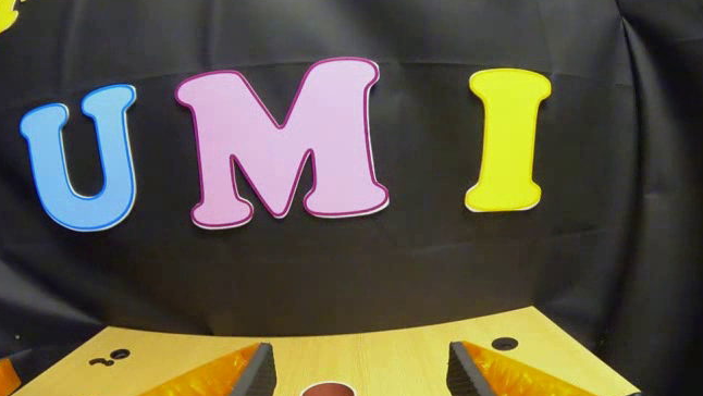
Given the point at x=316, y=368 and the point at x=360, y=305, return the one closer to the camera. Answer in a sentence.
Of the point at x=316, y=368 and the point at x=360, y=305, the shallower in depth is the point at x=316, y=368.

Please give distance of the point at x=307, y=100 from the point at x=316, y=368. (in cm) Answer in a sentence.
Between the point at x=307, y=100 and the point at x=316, y=368, the distance is 42.4cm.

The point at x=650, y=257 or the point at x=127, y=380, farther from camera? Answer in a sentence.
Given the point at x=650, y=257 and the point at x=127, y=380, the farther one from the lens is the point at x=650, y=257.

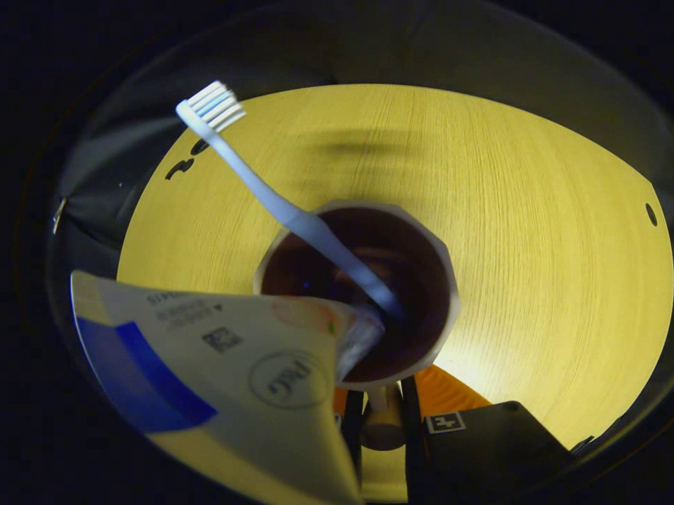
Given the point at x=421, y=423 and the point at x=442, y=123, return the one closer to the camera. Answer in a sentence.
Of the point at x=421, y=423 and the point at x=442, y=123, the shallower in depth is the point at x=421, y=423.

Please give distance of the point at x=486, y=300 from the point at x=359, y=165. (in cm) Answer in a sentence.
Between the point at x=486, y=300 and the point at x=359, y=165, the distance is 20.1cm.

The point at x=411, y=226 or the point at x=359, y=165, farther from camera? Answer in a sentence.
Given the point at x=411, y=226 and the point at x=359, y=165, the farther one from the lens is the point at x=359, y=165.

